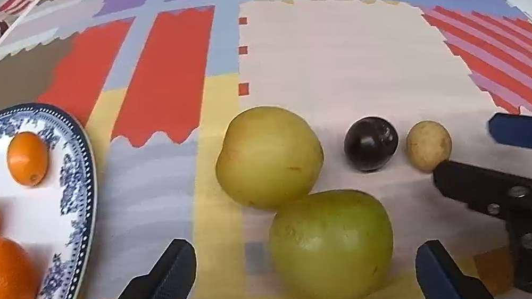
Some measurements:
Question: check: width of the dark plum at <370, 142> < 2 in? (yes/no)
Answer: yes

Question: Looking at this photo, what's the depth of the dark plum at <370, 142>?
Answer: Around 6.4 in.

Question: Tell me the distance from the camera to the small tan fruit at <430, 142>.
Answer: Looks like 6.5 in.

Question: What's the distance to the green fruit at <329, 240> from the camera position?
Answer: Looks like 4.2 in.

